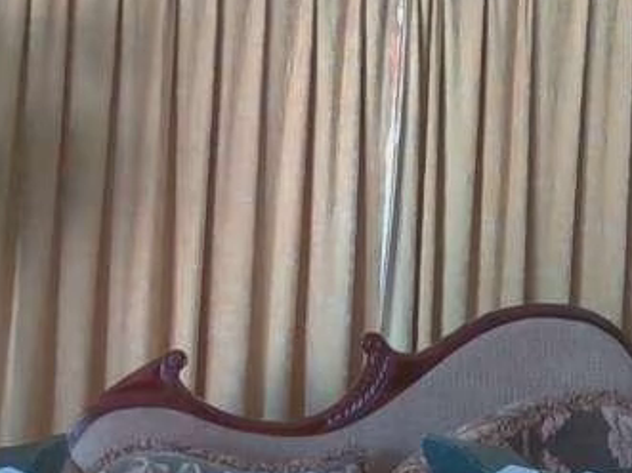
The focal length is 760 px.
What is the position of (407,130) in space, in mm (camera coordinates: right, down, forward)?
(318, -375, 2780)

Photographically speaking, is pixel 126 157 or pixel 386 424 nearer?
pixel 386 424

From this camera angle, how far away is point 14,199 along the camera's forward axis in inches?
100.08

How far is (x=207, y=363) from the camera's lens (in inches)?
102.92

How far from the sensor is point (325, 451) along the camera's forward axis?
2.03m

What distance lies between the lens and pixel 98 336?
2.57 metres

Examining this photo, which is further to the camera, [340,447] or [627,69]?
[627,69]

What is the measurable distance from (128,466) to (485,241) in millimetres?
1605

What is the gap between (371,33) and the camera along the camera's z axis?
2.78 m

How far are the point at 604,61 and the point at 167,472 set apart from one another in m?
2.19

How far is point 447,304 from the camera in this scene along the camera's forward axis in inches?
110.29

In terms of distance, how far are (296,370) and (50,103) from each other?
1.29 metres

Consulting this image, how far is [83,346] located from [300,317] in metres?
0.78

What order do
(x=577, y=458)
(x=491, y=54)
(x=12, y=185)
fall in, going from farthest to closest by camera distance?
1. (x=491, y=54)
2. (x=12, y=185)
3. (x=577, y=458)

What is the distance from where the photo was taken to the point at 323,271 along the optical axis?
268.7cm

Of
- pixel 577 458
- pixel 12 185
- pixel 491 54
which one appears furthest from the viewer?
pixel 491 54

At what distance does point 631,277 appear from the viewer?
114.32 inches

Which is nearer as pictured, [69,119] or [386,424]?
[386,424]

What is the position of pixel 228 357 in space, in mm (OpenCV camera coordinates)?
(-310, 426, 2613)

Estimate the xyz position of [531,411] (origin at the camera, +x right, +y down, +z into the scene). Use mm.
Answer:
(538, 444, 1969)

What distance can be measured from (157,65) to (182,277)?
2.494ft

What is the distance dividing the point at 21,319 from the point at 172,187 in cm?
70.8

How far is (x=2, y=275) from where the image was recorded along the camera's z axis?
2.52m
